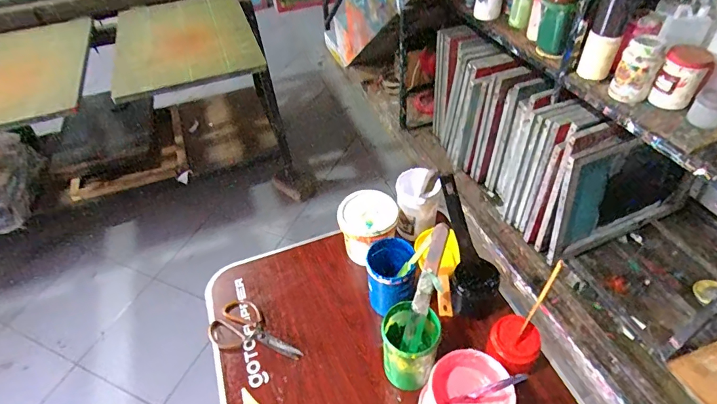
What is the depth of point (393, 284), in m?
0.81
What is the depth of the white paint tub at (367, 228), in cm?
95.5
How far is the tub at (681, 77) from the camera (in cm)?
115.8
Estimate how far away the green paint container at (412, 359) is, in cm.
75.3
